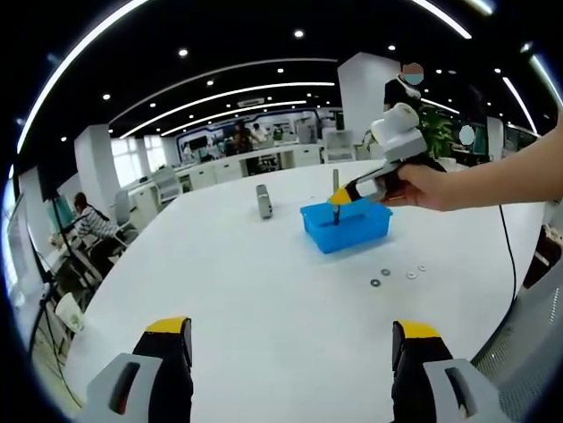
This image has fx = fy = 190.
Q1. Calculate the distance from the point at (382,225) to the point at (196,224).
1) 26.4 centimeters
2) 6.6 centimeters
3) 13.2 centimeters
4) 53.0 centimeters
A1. 4

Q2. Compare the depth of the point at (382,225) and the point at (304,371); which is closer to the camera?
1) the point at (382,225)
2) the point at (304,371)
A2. 2

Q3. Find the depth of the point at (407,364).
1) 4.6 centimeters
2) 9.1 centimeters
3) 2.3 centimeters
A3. 1

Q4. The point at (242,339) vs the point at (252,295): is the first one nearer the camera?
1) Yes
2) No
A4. 1

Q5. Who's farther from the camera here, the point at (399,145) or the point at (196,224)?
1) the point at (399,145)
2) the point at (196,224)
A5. 2

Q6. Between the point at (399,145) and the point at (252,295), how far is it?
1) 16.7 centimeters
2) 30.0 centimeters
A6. 2

